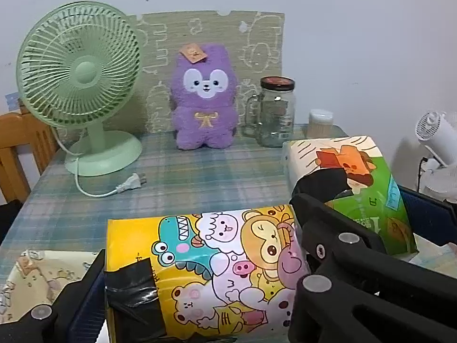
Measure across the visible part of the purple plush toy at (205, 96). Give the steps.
Physical size ~ 13.3 cm
Edges: (171, 98), (235, 95)
Apparent size = sqrt((235 - 171)**2 + (98 - 95)**2) = 64 px
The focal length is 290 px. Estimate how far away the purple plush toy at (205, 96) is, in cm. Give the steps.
Depth = focal length * physical size / apparent size = 290 * 13.3 / 64 = 60.3 cm
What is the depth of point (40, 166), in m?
0.657
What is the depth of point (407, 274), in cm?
5.7
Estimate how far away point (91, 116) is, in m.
0.462
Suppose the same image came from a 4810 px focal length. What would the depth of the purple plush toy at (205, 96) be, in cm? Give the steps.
Depth = focal length * physical size / apparent size = 4810 * 13.3 / 64 = 999.6 cm
